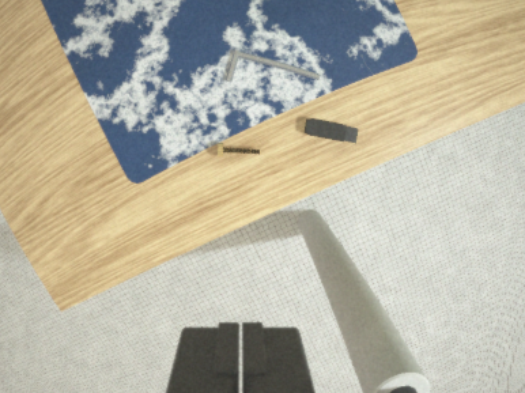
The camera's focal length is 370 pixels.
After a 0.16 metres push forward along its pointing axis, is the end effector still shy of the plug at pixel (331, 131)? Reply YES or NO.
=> YES
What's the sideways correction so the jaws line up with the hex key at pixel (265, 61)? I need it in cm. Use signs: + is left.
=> -2.4
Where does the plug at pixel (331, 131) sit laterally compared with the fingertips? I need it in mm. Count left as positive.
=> -87
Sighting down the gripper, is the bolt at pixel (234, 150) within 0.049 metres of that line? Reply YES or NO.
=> YES
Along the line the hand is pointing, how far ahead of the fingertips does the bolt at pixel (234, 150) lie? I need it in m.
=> 0.278
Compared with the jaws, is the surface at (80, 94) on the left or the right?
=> left
